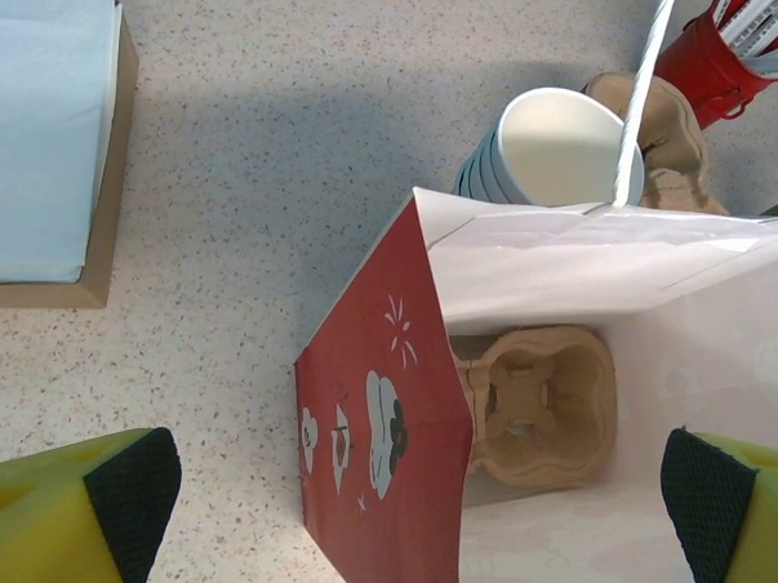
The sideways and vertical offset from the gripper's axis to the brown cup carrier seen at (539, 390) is 9.1 centimetres to the right and 18.1 centimetres down.
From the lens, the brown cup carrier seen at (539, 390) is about 38.3 centimetres away.
